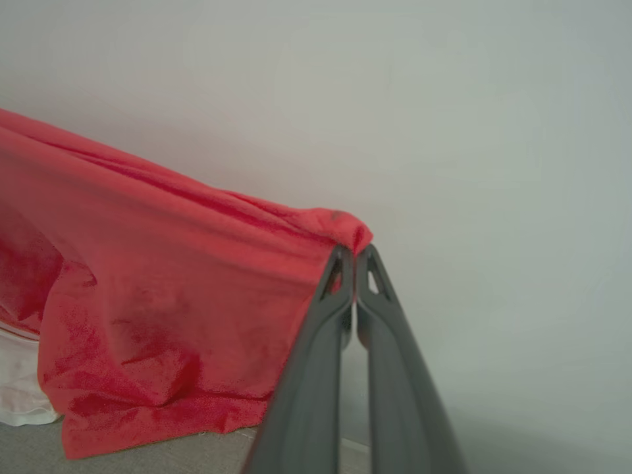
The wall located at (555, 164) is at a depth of 187 mm.
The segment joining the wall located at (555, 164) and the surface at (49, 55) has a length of 366 mm.
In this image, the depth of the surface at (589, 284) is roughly 222 mm.
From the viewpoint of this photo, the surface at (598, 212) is 194 mm away.
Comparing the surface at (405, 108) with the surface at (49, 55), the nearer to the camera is the surface at (405, 108).
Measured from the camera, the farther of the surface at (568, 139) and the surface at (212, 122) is the surface at (212, 122).
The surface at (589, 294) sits 227 mm from the camera.
